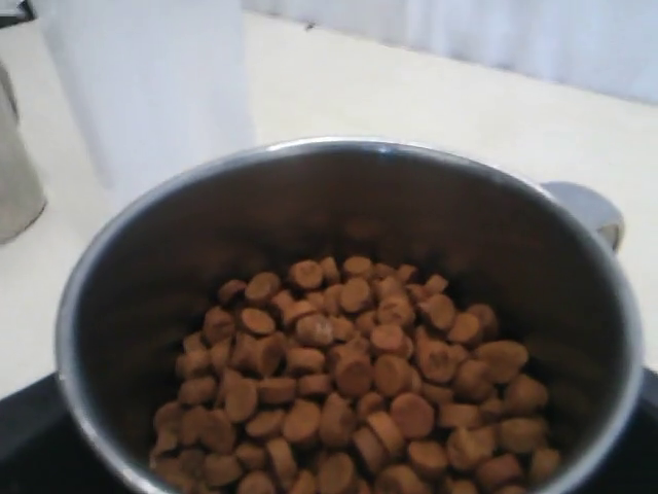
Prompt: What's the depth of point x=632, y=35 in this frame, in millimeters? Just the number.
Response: 353

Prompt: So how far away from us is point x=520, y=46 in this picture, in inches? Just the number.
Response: 16.4

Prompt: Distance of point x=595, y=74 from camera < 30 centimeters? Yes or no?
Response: no

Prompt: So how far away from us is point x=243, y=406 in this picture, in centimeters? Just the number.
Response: 7.4

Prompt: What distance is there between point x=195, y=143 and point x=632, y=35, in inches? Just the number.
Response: 12.6

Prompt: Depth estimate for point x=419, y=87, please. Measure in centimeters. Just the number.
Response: 43.3

